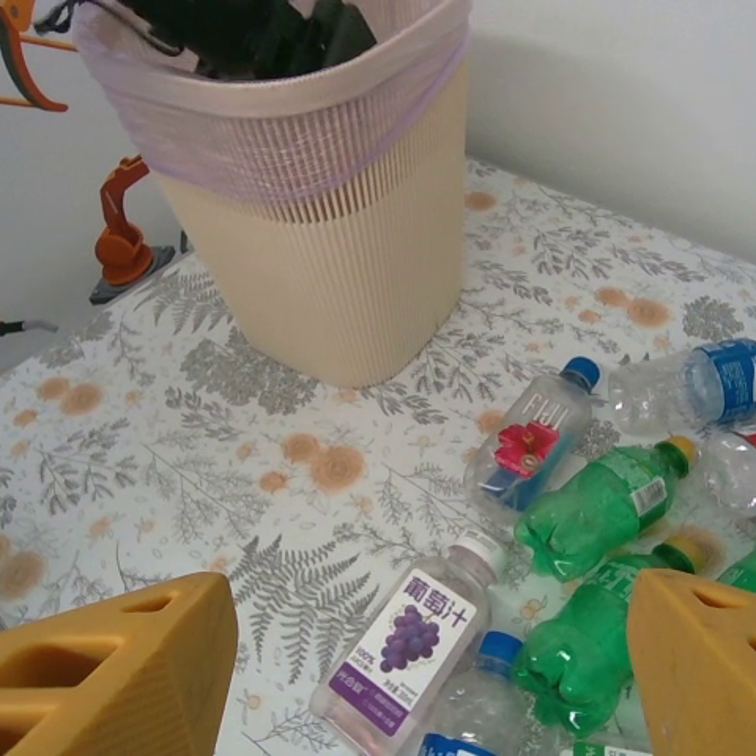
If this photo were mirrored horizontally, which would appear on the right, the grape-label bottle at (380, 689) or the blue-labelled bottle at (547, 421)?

the grape-label bottle

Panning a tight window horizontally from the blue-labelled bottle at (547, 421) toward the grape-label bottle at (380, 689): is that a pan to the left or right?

left

